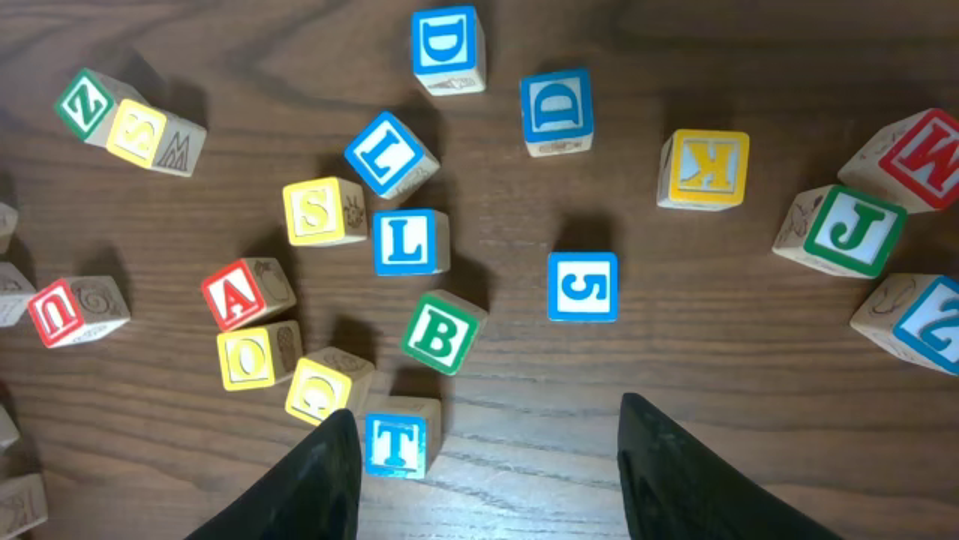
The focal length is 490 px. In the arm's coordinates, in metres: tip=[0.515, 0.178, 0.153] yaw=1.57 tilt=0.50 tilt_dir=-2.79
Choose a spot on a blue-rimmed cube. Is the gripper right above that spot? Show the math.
Blue-rimmed cube: at (555, 92)
Where the gripper would land: (533, 349)
Gap right in the image ≈ 0.012 m
Gap up in the image ≈ 0.118 m
Image right, in the arm's axes = (cos(yaw), sin(yaw)) = (cos(1.57), sin(1.57)) = (0.001, 1.000)
Image up, in the arm's axes = (-sin(yaw), cos(yaw)) = (-1.000, 0.001)
Move = gap right × image right + gap up × image up = 0.012 × (0.001, 1.000) + 0.118 × (-1.000, 0.001) = (-0.118, 0.012) m
New position = tip + move = (0.515, 0.178) + (-0.118, 0.012) = (0.397, 0.190) m
Length of the move = √((-0.118)² + 0.012²) = 0.119 m
Lined up (within 0.02 m)? 0.119 ≥ 0.02, so no
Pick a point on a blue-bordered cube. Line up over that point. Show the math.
Blue-bordered cube: at (585, 272)
Where the gripper would land: (533, 349)
Gap right in the image ≈ 0.025 m
Gap up in the image ≈ 0.038 m
Image right, in the arm's axes = (cos(yaw), sin(yaw)) = (cos(1.57), sin(1.57)) = (0.001, 1.000)
Image up, in the arm's axes = (-sin(yaw), cos(yaw)) = (-1.000, 0.001)
Move = gap right × image right + gap up × image up = 0.025 × (0.001, 1.000) + 0.038 × (-1.000, 0.001) = (-0.038, 0.025) m
New position = tip + move = (0.515, 0.178) + (-0.038, 0.025) = (0.477, 0.203) m
Length of the move = √((-0.038)² + 0.025²) = 0.045 m
Lined up to begin with (within 0.02 m)? 0.045 ≥ 0.02, so no
